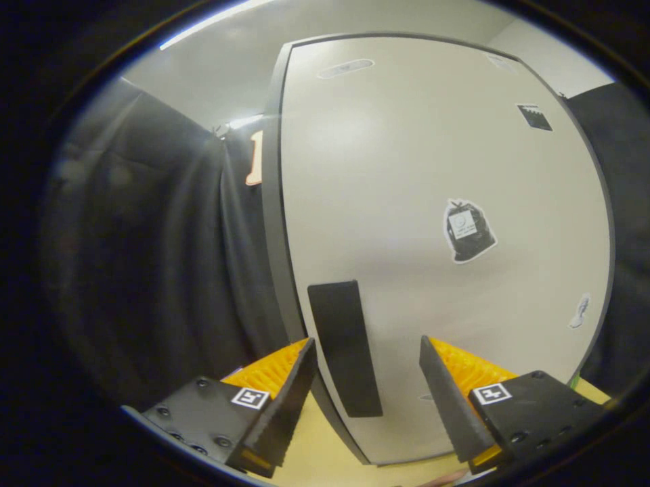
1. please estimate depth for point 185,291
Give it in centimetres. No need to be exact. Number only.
64
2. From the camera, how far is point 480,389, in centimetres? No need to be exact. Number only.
5
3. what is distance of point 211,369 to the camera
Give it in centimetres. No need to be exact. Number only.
59
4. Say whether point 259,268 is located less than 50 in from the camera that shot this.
yes
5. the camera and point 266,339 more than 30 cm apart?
yes
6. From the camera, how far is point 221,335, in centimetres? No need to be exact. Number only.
69
